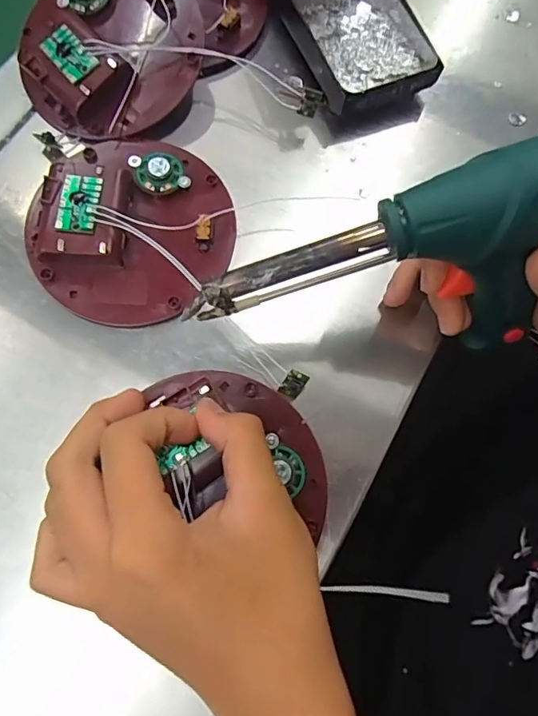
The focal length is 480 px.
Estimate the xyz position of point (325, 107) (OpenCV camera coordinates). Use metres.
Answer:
(0.039, -0.173, 0.327)

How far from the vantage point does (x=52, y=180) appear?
0.881 feet

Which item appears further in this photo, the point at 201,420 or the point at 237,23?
the point at 237,23

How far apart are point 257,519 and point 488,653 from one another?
0.556 feet

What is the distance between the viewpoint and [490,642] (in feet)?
0.89

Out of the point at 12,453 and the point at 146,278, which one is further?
the point at 146,278

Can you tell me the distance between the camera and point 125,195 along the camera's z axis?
0.28 meters

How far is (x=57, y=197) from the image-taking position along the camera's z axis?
266 millimetres

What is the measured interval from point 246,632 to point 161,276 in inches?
7.35

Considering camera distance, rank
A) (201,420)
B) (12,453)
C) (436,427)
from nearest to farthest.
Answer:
(201,420)
(12,453)
(436,427)

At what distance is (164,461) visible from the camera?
23.6cm

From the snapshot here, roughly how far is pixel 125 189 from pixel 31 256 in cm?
6.7

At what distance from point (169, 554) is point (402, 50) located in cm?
34.5

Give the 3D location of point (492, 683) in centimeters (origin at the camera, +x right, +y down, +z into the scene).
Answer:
(11.4, 16.7, 25.6)

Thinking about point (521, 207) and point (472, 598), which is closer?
point (521, 207)

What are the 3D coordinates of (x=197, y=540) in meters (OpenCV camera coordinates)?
(-0.027, 0.067, 0.178)

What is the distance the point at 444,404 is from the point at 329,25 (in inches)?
12.03

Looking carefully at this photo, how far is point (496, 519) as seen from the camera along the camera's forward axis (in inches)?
12.70

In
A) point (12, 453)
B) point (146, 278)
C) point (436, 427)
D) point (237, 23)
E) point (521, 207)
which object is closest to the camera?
point (521, 207)

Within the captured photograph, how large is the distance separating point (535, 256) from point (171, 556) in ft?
0.61

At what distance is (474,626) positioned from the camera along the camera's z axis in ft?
0.93

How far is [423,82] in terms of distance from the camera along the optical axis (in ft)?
1.04

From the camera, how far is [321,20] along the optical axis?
32.8 cm
